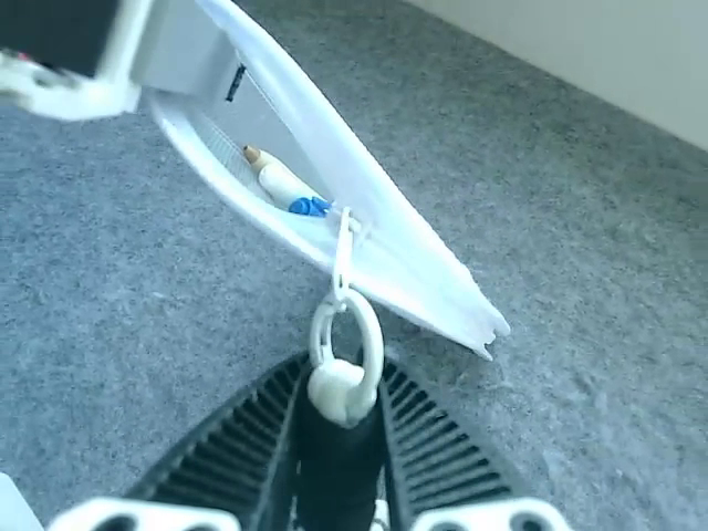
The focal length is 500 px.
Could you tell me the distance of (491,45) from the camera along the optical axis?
0.494 metres

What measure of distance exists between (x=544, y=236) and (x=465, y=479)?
0.292m

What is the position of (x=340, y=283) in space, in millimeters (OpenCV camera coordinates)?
(-6, 4, 115)

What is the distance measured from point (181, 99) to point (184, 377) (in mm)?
187

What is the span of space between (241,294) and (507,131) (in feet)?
0.843

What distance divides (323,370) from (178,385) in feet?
0.631

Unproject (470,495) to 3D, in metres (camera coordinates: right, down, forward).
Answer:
(0.017, 0.038, 0.083)

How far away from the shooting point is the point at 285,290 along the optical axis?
0.317m

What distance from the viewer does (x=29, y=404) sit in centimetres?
26.9

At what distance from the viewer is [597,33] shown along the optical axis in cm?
42.9

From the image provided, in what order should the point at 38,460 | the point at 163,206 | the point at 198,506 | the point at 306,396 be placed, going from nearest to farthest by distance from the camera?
the point at 198,506 < the point at 306,396 < the point at 38,460 < the point at 163,206

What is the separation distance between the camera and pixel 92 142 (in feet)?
1.295

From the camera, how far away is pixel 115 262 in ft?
1.070

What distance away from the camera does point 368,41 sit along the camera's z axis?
1.612ft

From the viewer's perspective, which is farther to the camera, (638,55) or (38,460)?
(638,55)

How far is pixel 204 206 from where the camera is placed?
1.174 feet

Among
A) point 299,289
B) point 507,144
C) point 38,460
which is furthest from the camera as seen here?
point 507,144

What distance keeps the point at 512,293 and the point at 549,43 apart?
0.273 m

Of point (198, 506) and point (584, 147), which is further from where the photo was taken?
point (584, 147)

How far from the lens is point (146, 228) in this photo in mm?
344

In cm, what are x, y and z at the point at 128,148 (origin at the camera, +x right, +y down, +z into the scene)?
(-18.6, -9.2, 39.1)

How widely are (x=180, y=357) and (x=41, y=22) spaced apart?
0.715 ft

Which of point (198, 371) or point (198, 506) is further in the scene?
point (198, 371)
